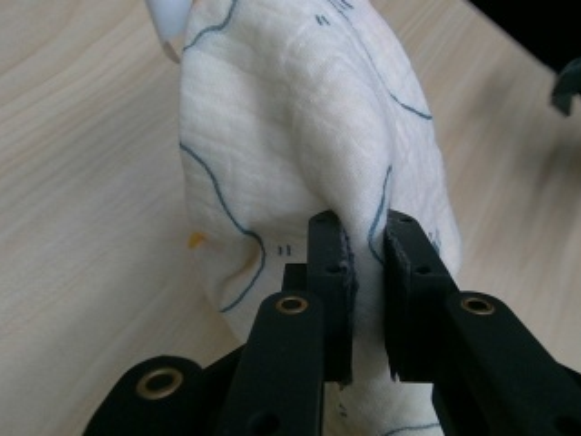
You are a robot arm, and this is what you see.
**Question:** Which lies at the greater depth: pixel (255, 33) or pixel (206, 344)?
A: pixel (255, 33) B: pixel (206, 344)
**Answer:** B: pixel (206, 344)

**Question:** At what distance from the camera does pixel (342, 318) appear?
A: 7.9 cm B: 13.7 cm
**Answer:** A: 7.9 cm

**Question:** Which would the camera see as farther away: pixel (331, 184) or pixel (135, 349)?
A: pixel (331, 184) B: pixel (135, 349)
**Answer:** B: pixel (135, 349)

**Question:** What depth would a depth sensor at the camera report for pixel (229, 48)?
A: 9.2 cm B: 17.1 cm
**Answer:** A: 9.2 cm

